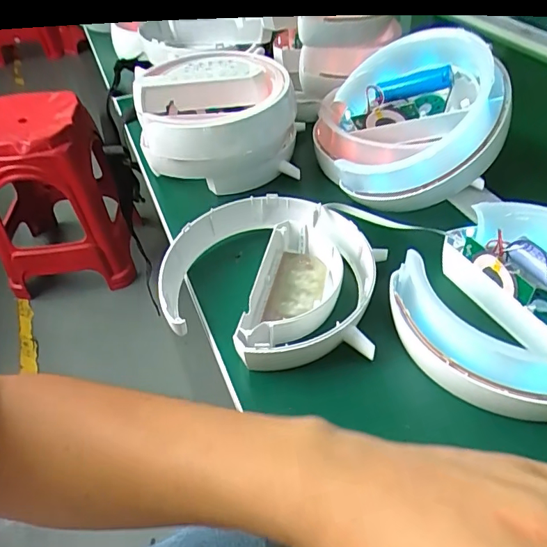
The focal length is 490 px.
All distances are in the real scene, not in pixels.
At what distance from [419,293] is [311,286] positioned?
0.078 m

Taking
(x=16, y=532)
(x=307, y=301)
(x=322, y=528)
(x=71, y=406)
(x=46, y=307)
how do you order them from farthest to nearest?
(x=46, y=307)
(x=16, y=532)
(x=307, y=301)
(x=71, y=406)
(x=322, y=528)

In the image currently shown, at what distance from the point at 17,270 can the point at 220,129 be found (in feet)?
3.774

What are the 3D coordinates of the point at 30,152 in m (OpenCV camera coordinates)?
(-0.588, -0.292, 1.184)

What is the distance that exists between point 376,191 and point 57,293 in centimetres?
123.9

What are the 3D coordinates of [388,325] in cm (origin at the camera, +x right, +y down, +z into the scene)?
(7.9, 3.6, 33.7)

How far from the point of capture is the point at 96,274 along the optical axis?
52.92 inches

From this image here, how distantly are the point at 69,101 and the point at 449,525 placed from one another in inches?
59.34

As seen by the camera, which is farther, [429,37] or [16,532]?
[16,532]

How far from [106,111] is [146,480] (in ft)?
2.080

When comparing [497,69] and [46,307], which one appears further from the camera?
[46,307]

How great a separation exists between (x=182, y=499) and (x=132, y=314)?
1212 millimetres

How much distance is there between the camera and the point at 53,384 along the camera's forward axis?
29.4cm

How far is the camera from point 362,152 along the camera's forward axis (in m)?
0.455

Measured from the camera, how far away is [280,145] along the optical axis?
460 mm

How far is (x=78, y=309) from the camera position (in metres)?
1.419

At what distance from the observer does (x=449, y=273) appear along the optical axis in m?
0.377

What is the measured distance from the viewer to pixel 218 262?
0.404m

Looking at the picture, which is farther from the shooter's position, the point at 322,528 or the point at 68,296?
the point at 68,296

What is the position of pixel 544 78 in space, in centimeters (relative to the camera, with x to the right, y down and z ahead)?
(29.3, -21.0, 53.0)

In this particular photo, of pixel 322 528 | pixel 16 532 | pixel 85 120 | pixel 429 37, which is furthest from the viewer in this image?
pixel 85 120

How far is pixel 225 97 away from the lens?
1.742 feet

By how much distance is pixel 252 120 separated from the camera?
41.2cm
